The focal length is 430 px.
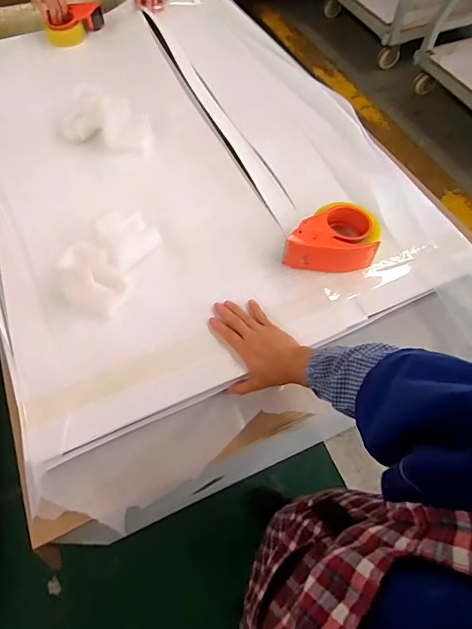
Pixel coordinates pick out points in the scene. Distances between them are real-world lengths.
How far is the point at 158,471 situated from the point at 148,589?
87.1 cm

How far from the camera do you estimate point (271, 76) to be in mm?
995

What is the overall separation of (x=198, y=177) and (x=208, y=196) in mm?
57

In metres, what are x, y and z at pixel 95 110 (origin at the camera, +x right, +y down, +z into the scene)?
(-0.296, -0.427, 0.819)

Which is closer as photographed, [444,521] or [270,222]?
[444,521]

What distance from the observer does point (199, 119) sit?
35.86 inches

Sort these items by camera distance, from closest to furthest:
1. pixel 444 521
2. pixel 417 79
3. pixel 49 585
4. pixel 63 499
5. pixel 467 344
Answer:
pixel 444 521 → pixel 63 499 → pixel 467 344 → pixel 49 585 → pixel 417 79

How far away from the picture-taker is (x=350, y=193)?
811mm

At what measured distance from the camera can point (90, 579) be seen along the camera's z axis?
4.246 ft

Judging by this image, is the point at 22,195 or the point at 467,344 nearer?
the point at 467,344

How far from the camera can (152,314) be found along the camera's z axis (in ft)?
2.30

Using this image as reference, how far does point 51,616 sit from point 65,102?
1.35 meters

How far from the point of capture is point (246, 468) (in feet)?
3.87

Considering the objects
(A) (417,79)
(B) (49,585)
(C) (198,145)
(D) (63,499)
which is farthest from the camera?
(A) (417,79)

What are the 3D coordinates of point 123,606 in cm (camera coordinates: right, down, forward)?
(-32.1, 79.6, 128.9)

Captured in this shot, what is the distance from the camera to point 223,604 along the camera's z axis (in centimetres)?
131.7

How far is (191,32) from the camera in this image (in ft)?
3.53

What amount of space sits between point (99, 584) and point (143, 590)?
0.410 ft

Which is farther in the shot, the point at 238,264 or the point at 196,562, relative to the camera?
the point at 196,562

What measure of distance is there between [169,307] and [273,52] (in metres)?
0.80

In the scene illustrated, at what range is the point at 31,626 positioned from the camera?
1234mm

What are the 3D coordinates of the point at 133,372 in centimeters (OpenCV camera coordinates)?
(-16.2, 8.6, 67.3)

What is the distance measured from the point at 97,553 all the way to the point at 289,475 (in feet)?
2.01
